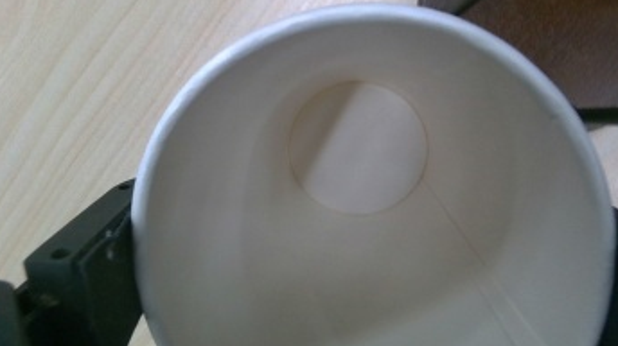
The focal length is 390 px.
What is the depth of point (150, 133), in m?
0.19
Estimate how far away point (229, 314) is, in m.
0.09
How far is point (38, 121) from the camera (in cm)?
19.1
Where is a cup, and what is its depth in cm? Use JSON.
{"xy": [369, 219], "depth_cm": 16.5}
